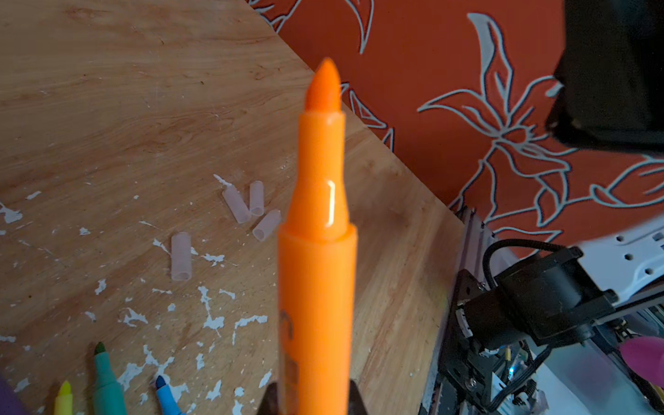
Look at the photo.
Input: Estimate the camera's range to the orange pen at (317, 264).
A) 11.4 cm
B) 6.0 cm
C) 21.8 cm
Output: B
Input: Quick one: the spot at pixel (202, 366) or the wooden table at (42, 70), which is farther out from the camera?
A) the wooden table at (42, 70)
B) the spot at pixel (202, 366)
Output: A
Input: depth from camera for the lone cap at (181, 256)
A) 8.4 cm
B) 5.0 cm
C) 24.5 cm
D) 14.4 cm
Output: C
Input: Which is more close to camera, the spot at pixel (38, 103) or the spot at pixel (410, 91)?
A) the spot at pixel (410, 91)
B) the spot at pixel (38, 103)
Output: B
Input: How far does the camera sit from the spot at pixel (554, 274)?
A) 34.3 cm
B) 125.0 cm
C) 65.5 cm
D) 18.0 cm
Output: A
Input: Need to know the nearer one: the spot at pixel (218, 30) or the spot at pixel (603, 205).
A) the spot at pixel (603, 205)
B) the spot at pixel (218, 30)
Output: B
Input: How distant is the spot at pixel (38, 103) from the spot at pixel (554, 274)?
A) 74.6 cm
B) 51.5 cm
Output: B
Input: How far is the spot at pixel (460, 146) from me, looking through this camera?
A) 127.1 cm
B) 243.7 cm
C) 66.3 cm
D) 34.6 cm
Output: C
